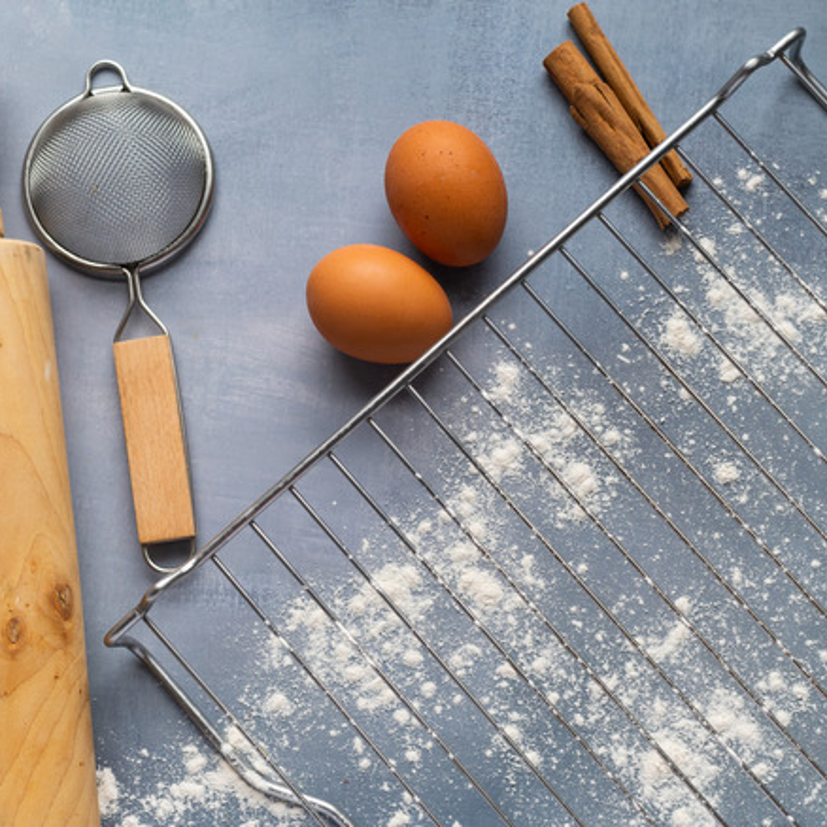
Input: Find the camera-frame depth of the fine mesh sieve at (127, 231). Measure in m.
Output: Roughly 0.591 meters.
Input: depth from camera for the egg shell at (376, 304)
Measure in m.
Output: Roughly 0.545 meters.
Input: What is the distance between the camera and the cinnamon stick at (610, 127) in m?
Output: Roughly 0.586 meters.
